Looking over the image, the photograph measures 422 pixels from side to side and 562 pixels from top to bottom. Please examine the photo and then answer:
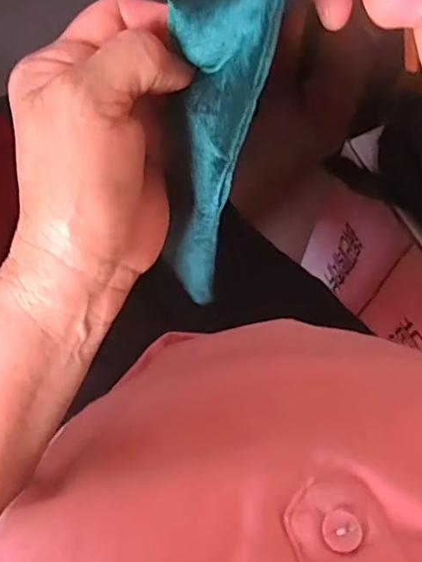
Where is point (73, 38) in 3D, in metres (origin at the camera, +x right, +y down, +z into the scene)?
(-0.056, -0.098, 0.223)

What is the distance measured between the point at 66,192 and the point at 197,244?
90mm

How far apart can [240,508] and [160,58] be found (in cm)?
16.7

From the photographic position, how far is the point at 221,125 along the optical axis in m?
0.23

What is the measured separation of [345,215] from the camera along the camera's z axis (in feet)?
2.67

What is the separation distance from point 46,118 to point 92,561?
15.3 cm

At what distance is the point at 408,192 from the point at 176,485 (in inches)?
21.10

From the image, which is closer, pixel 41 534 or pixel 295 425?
pixel 41 534

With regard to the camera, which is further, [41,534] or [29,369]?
[29,369]

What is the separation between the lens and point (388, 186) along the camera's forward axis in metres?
0.66

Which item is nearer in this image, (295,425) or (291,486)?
(291,486)

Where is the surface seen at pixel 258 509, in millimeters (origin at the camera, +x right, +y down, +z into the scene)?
(16, 77, 191)

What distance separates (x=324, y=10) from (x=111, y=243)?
12.8cm

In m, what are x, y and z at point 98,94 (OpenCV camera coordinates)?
(-0.041, -0.068, 0.201)

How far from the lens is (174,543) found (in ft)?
0.60

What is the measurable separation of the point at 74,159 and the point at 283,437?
132 mm

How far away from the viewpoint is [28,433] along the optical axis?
24.4 cm

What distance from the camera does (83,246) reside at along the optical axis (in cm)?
20.9

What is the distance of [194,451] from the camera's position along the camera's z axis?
0.752 feet

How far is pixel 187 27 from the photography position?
0.696 feet

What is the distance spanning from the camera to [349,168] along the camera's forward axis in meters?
0.69
